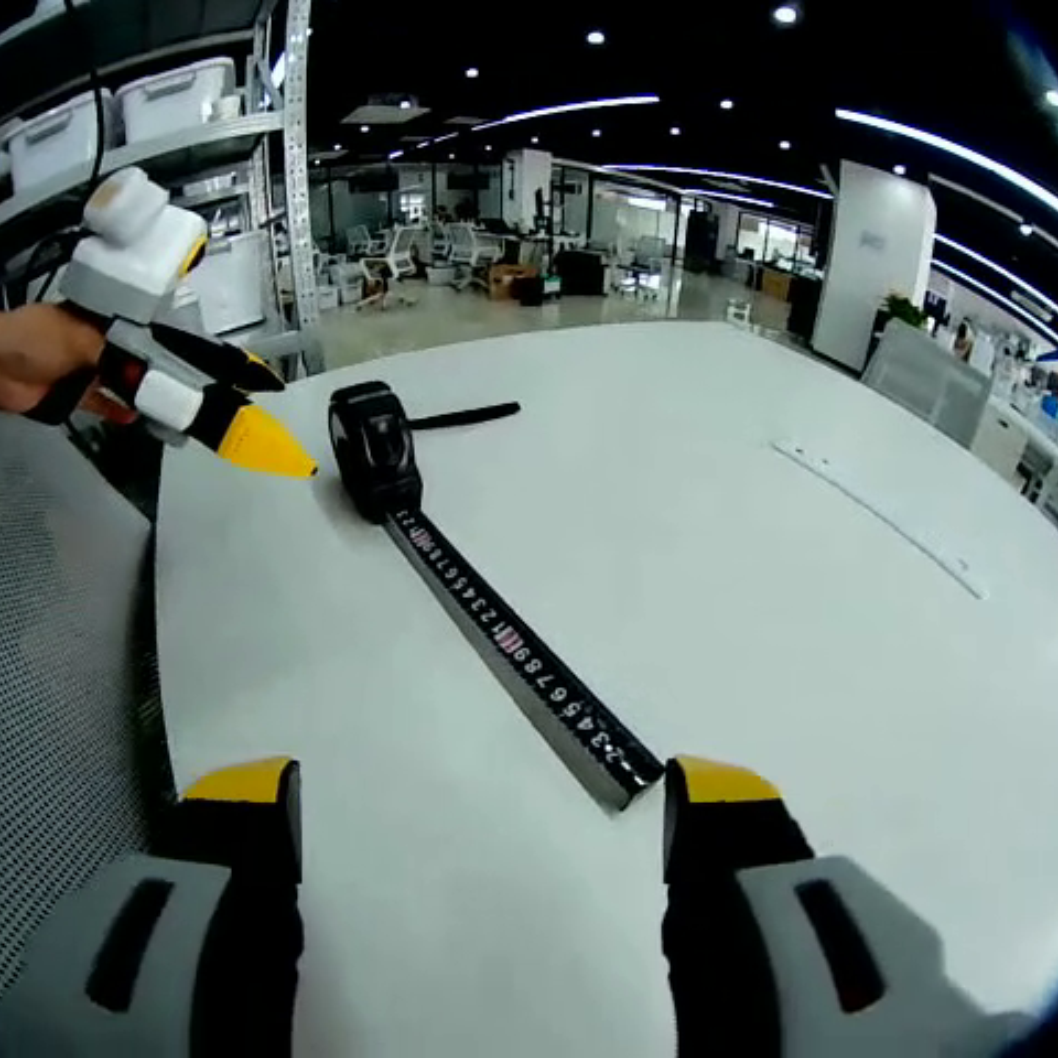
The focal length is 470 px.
the numbered blade width across: 0.029 meters
the tape measure/the numbered blade closer to camera: the numbered blade
